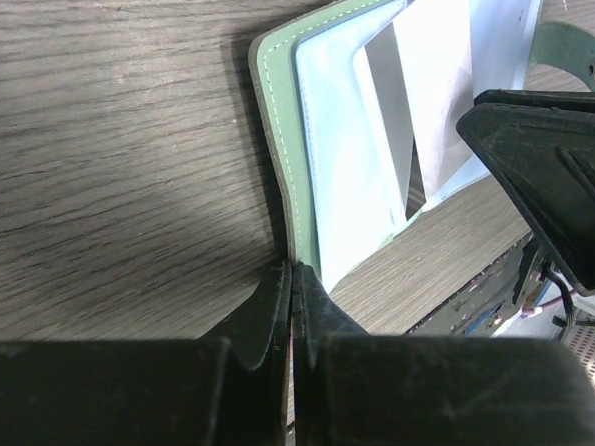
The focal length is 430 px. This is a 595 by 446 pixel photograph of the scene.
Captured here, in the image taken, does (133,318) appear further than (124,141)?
Yes

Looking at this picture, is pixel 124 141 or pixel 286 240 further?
pixel 286 240

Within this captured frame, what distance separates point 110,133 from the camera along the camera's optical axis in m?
0.092

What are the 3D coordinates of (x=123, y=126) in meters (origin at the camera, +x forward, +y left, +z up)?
(0.093, 0.038, 0.021)

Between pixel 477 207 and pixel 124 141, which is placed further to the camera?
pixel 477 207

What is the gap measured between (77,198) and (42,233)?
10 millimetres

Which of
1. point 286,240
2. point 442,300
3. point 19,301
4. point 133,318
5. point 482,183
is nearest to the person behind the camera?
point 19,301

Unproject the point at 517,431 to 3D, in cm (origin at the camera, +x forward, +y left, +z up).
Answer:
(3.0, -1.5, -1.4)

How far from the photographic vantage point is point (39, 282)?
0.313 feet

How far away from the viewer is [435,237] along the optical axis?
23.4 centimetres

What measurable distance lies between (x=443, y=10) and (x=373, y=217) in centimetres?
7.8

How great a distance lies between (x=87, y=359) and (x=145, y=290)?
8.7 centimetres

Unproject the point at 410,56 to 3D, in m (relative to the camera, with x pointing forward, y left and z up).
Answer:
(0.146, -0.038, 0.057)

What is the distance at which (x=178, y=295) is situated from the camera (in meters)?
0.125

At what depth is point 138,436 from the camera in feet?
0.097

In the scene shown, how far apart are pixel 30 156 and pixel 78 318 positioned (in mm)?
43

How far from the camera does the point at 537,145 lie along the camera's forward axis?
154mm

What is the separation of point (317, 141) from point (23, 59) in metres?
0.079

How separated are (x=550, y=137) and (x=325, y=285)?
97 mm

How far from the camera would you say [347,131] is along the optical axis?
0.458 feet

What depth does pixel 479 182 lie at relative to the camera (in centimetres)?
24.4

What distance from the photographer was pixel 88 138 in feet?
0.293

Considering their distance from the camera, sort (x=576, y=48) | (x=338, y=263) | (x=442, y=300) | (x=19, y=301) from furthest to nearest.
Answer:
(x=442, y=300), (x=576, y=48), (x=338, y=263), (x=19, y=301)
